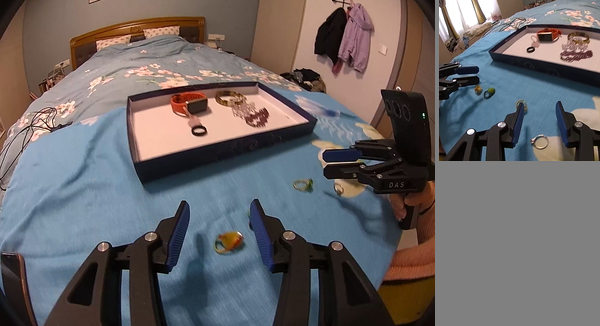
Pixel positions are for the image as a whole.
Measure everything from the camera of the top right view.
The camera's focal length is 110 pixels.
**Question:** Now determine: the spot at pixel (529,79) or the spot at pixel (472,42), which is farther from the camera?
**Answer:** spot at pixel (472,42)

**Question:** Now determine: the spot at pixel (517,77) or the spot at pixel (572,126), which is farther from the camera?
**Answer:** spot at pixel (517,77)

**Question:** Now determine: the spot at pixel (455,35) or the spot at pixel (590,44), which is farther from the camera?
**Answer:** spot at pixel (455,35)

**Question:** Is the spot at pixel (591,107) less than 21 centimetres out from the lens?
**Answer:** yes

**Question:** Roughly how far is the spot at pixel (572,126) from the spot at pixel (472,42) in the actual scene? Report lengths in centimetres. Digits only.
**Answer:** 227.5

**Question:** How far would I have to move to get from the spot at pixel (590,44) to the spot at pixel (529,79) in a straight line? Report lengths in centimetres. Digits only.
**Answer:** 18.0

